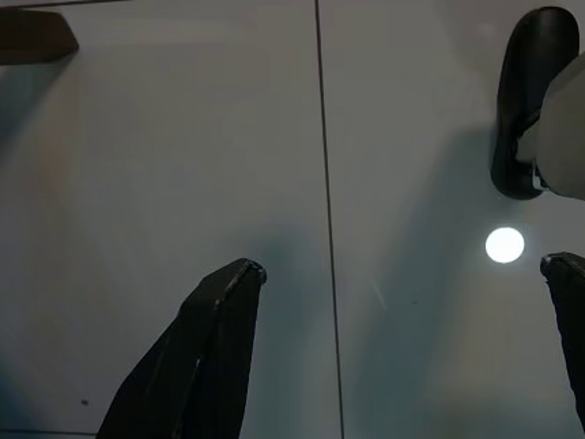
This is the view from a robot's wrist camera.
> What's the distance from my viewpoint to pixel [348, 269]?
Pixel [348, 269] appears at a camera distance of 669 millimetres.
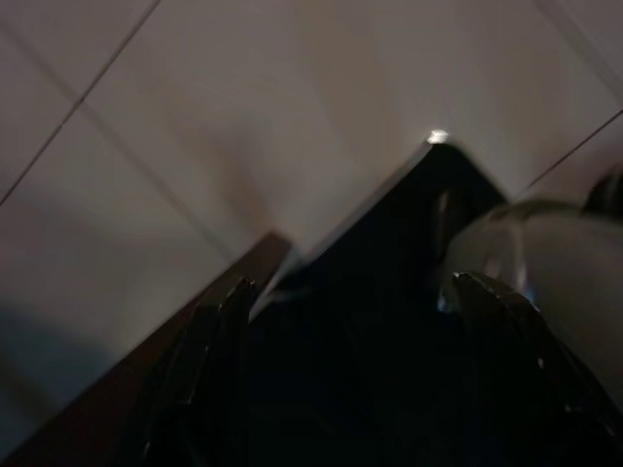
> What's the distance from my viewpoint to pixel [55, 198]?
Pixel [55, 198] appears at a camera distance of 793 millimetres.
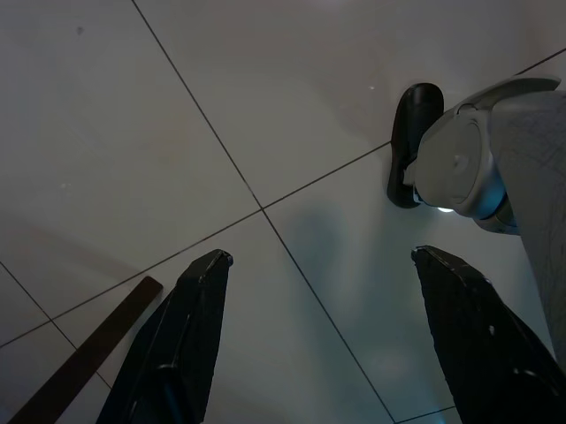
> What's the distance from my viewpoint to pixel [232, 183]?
Pixel [232, 183] appears at a camera distance of 637 millimetres.
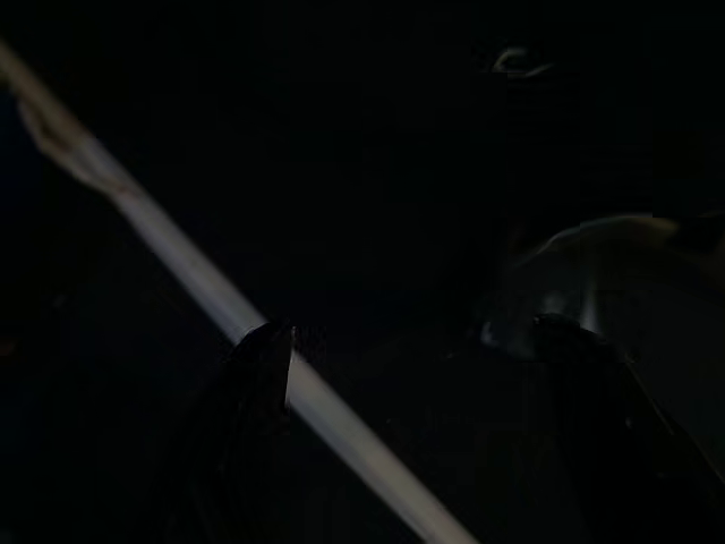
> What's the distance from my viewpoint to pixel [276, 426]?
Pixel [276, 426] appears at a camera distance of 92 millimetres.
